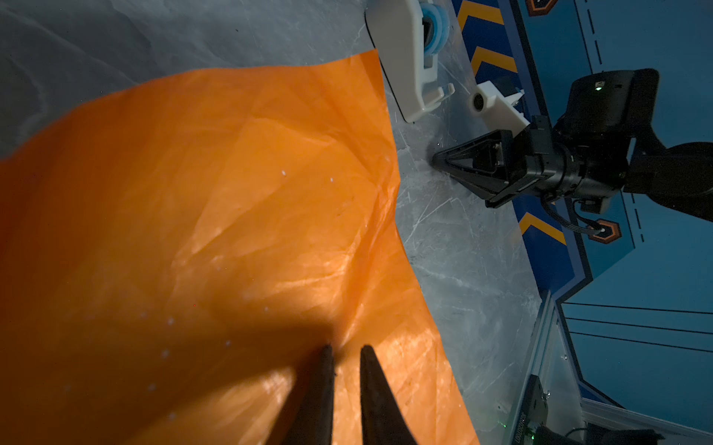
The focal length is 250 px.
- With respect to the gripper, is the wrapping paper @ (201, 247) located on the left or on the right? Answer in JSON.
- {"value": "left"}
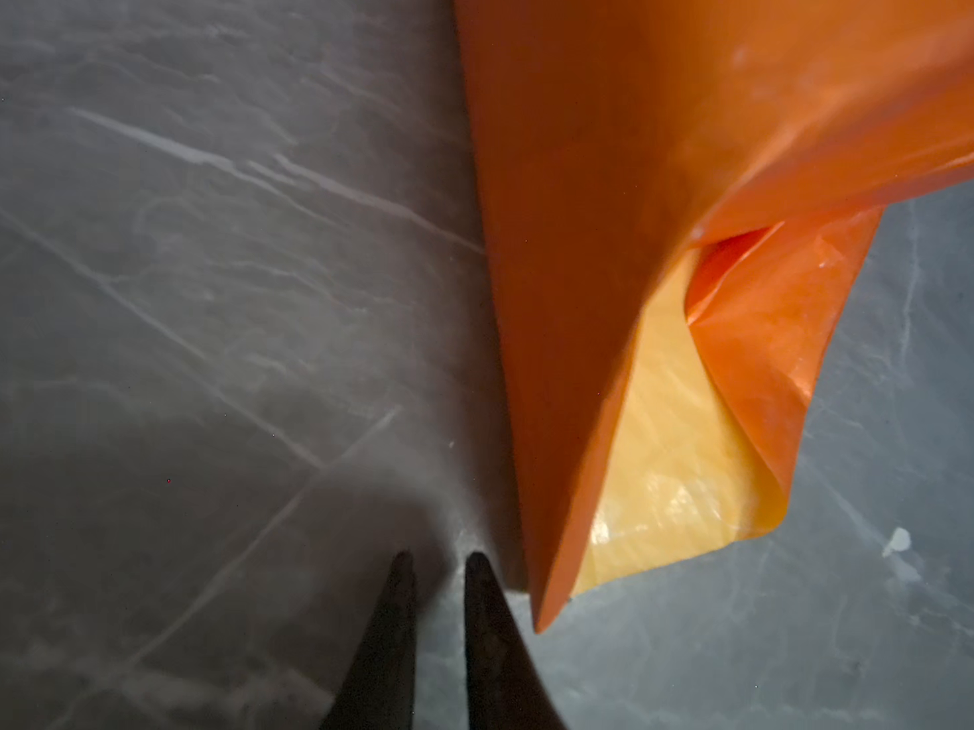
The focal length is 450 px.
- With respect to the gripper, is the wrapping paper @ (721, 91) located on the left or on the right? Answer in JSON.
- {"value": "right"}
